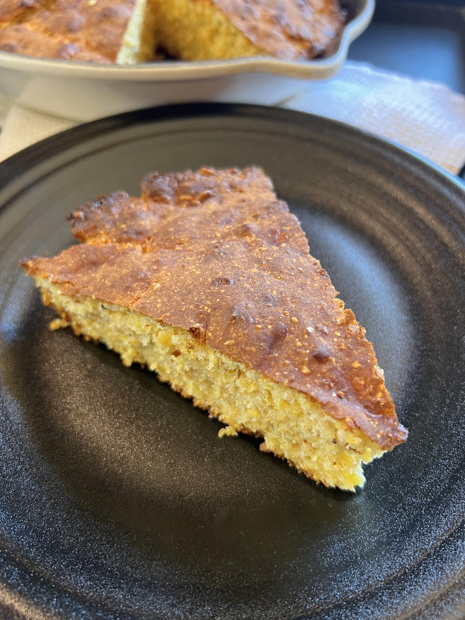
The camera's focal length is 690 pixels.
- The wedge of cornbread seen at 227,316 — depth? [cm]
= 19.3
